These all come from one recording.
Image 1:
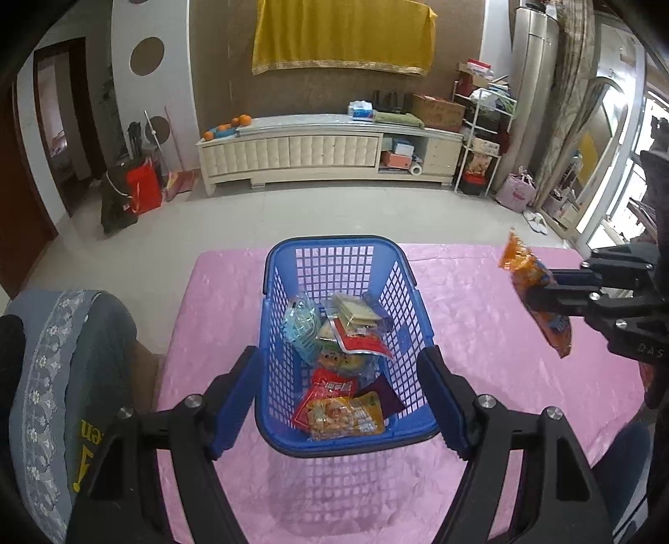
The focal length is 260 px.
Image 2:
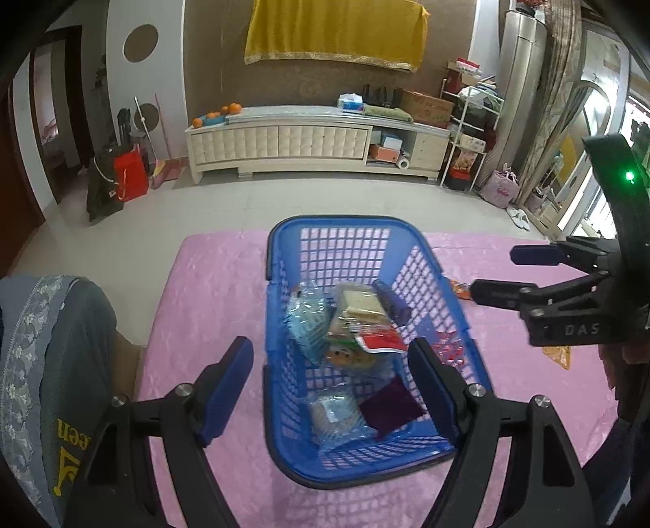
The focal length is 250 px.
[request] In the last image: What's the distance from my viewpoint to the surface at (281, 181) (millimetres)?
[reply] around 1402 mm
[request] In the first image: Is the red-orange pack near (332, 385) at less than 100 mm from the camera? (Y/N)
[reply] N
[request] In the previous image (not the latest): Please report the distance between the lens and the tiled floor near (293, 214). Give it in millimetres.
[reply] around 1317 mm
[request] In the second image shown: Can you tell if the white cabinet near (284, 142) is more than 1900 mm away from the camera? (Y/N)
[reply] N
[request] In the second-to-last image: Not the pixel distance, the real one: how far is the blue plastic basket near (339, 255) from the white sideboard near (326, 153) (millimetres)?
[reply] around 1274 mm
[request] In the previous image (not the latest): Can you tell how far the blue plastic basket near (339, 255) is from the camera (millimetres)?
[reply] around 353 mm
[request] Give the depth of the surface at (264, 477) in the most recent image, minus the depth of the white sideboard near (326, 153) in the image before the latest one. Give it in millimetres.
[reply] -1199 mm
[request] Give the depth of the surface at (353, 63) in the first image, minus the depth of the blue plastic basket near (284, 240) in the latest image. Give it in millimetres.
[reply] 892 mm
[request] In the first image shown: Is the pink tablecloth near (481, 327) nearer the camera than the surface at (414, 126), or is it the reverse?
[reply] the pink tablecloth near (481, 327)
